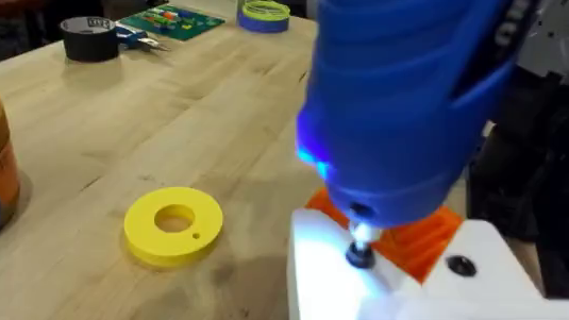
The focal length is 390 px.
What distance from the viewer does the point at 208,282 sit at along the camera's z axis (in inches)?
12.80

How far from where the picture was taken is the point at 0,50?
108.30 inches

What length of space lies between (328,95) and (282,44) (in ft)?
2.393

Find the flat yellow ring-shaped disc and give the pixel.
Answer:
[173, 221]

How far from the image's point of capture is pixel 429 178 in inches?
4.89

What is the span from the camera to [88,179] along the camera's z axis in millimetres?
409

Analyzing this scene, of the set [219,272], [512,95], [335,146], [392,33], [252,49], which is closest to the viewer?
[392,33]

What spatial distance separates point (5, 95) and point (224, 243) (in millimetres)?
400

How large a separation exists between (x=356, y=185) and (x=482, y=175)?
388mm

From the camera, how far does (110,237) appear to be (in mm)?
349

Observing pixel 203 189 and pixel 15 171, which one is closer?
pixel 15 171

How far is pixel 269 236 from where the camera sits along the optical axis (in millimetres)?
375

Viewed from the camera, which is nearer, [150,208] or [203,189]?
[150,208]

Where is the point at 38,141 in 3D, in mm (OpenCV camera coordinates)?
(-289, -21, 449)

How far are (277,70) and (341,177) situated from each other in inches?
23.23

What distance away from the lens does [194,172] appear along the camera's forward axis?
439 millimetres

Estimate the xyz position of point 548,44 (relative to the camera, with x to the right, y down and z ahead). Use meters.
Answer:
(0.233, -0.103, 0.349)

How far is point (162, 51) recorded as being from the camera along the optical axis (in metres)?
0.710
